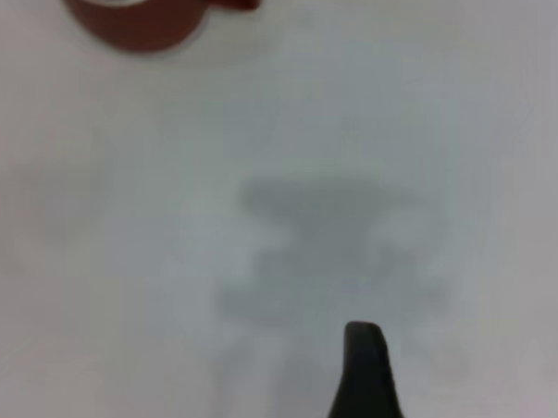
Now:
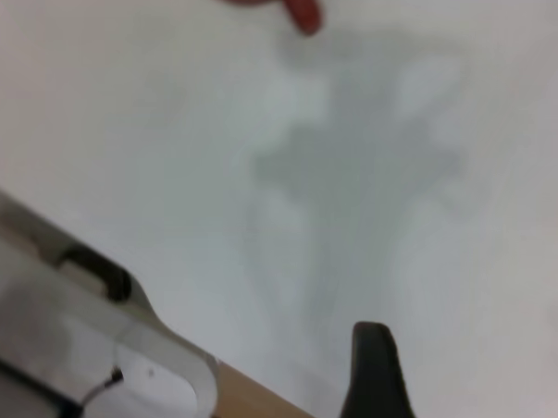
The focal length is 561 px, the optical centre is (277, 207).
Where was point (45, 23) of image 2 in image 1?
out of view
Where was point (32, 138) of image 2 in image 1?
out of view
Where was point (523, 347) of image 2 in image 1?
[395, 296]
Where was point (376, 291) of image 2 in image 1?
[205, 297]
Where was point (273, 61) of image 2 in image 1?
out of view
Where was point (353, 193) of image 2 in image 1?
[130, 195]
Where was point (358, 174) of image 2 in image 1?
[127, 171]
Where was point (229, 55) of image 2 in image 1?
out of view
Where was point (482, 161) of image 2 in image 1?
[255, 109]
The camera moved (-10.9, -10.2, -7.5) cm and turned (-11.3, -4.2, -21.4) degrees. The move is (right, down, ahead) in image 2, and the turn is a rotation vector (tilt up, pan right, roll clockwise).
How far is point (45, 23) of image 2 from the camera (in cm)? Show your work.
In image 1: out of view, so can't triangulate
Depth ≈ 42.0 cm
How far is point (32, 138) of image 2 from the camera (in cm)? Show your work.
In image 1: out of view, so can't triangulate
Depth ≈ 44.0 cm
